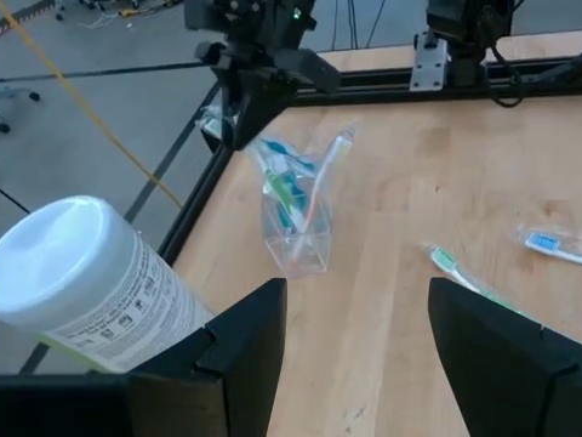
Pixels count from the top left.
Estimate how far from the lens the surface at column 260, row 91 is. In cm, please. Format: JSON -> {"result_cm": 37.2}
Say the depth of the surface at column 572, row 175. In cm, please. Format: JSON -> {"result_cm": 45.2}
Is distance camera to the surface at column 455, row 108 smaller than 100 centimetres? Format: JSON -> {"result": true}
What's farther from the viewpoint: the surface at column 294, row 369 or the surface at column 227, row 268? Format: JSON -> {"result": "surface at column 227, row 268"}
Depth-wise, how much farther is the surface at column 167, row 170 than the surface at column 41, row 327? In cm, please. Format: JSON -> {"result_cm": 191.1}
